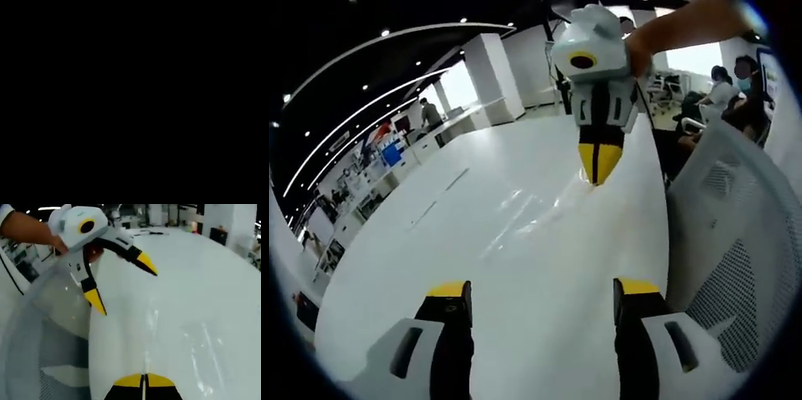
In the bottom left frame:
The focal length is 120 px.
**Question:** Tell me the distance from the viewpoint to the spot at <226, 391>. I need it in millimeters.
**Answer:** I'd say 114 millimeters.

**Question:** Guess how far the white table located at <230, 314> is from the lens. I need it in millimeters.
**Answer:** Approximately 246 millimeters.

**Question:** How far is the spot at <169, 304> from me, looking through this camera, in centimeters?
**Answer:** 29.7 centimeters.

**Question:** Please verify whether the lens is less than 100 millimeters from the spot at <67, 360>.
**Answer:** no

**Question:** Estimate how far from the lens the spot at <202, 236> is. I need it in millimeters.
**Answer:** Around 1042 millimeters.

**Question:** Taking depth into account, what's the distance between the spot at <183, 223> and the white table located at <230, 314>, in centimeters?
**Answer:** The distance is about 581.7 centimeters.

